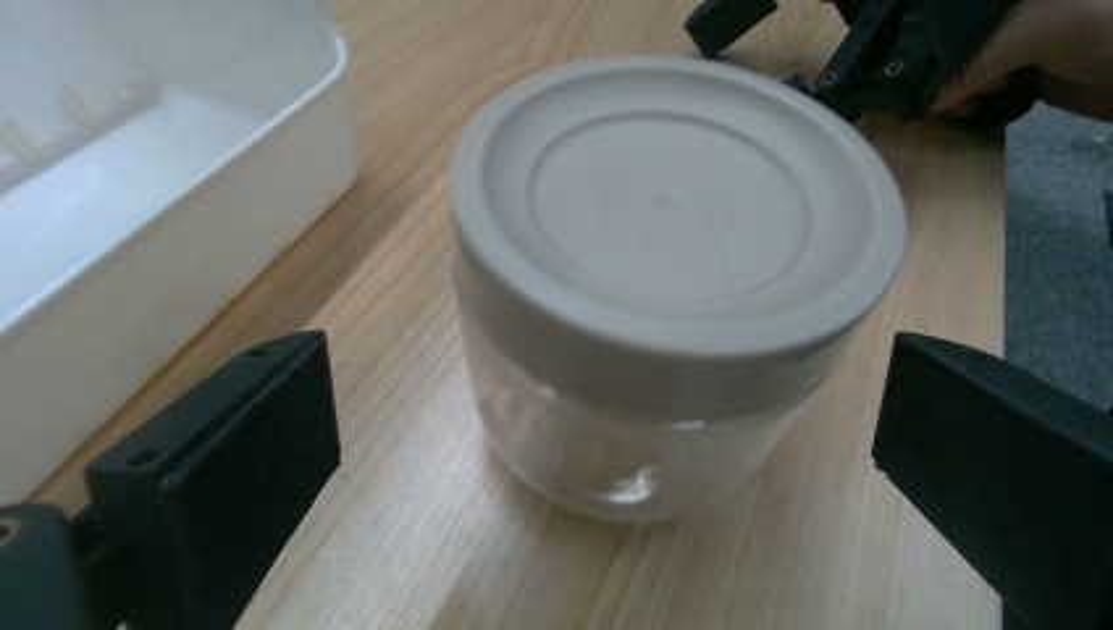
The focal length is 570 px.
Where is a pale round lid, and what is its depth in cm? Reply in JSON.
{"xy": [681, 208], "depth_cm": 10.5}
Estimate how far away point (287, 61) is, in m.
0.21
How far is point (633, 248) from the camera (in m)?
0.10
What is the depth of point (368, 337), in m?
0.18
